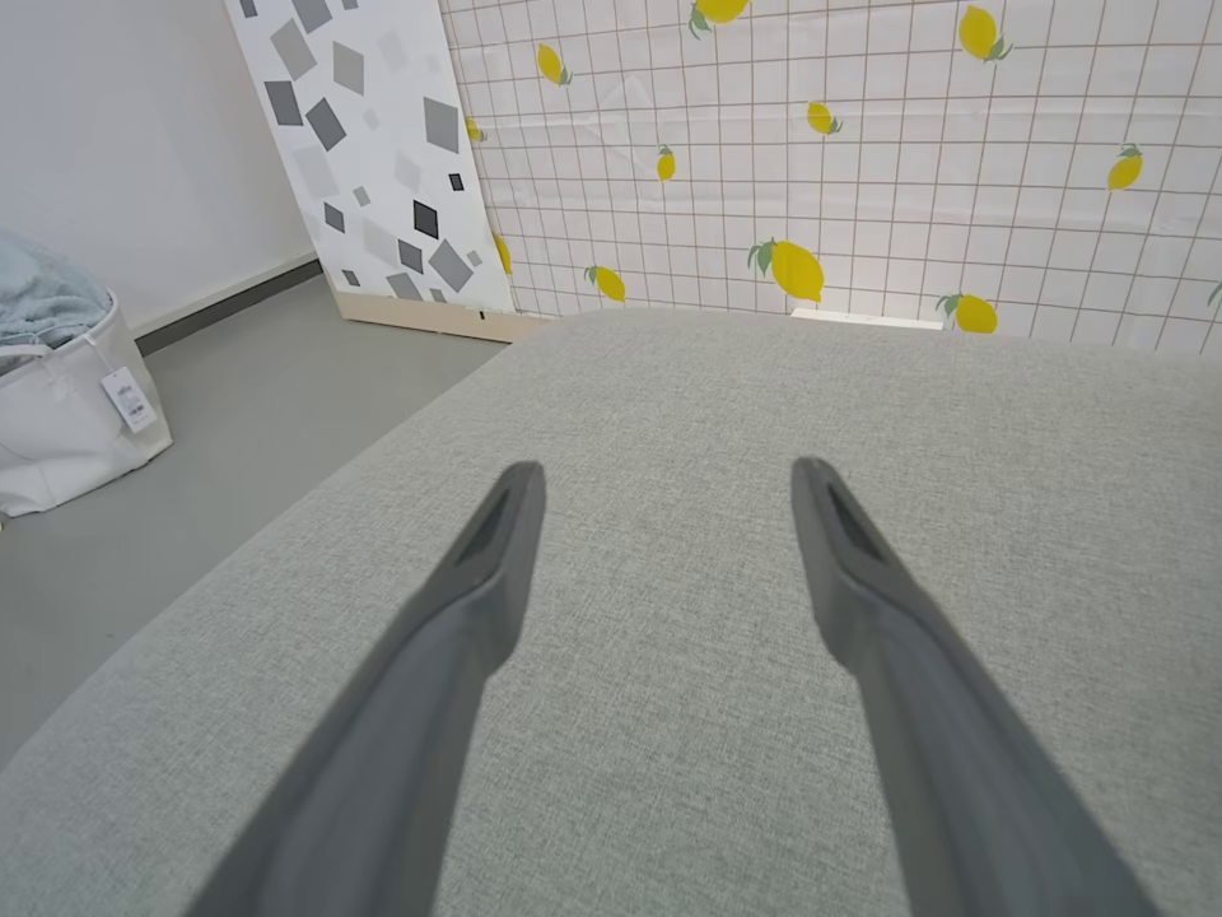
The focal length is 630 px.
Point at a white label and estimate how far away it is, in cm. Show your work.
Position in the image: (121, 390)
Opposite edges: (112, 373), (146, 426)
Apparent size = √((146 - 112)² + (426 - 373)²) = 63 px
Real size ≈ 10.5 cm
Depth = focal length × real size / apparent size = 630 × 10.5 / 63 = 105.0 cm
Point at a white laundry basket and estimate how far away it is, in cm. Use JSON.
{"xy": [31, 441], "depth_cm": 100.0}
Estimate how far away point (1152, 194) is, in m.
0.714
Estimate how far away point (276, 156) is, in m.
1.715
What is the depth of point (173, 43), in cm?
144.4
